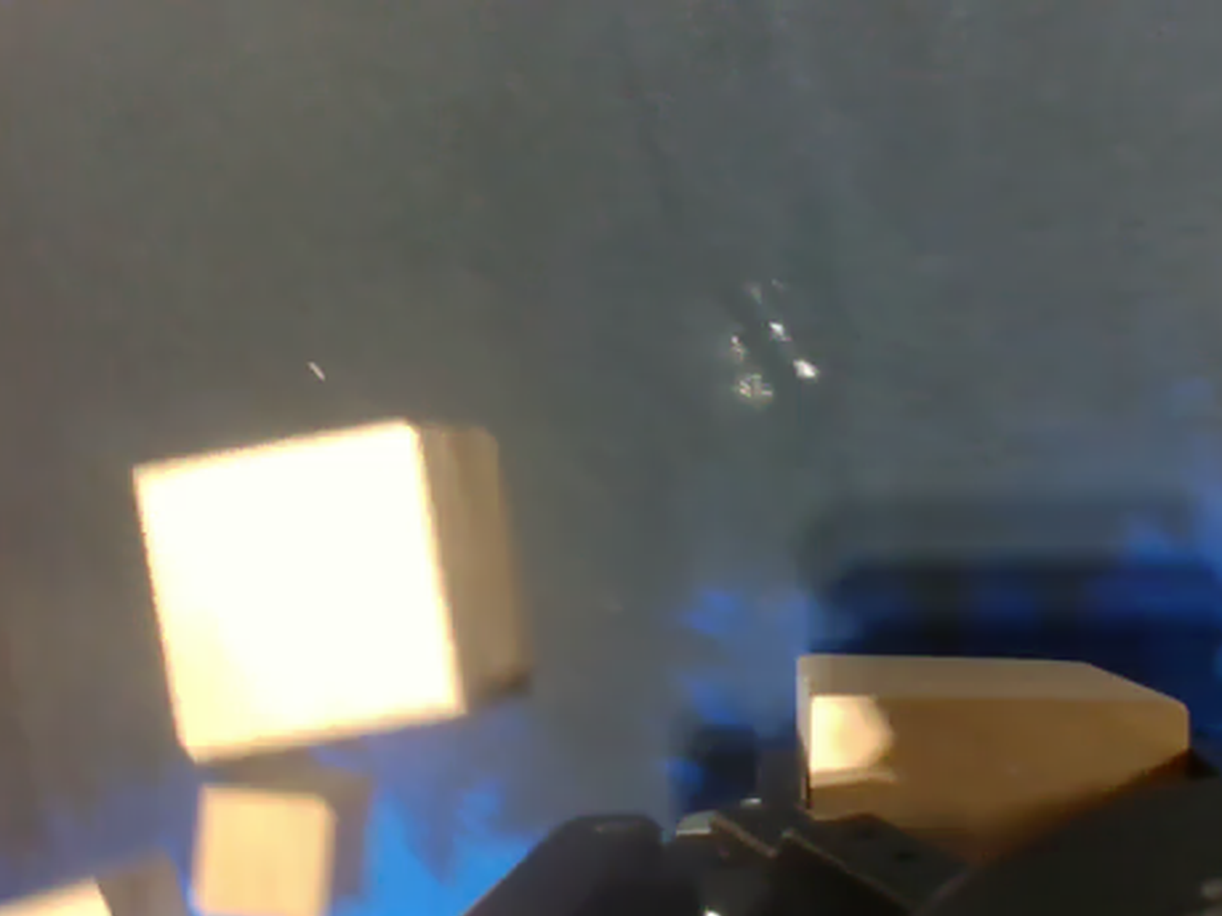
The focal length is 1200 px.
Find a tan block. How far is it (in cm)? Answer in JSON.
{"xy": [278, 848], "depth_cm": 27.6}
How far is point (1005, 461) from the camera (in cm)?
29.9
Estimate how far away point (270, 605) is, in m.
0.244
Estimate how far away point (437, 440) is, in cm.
25.5
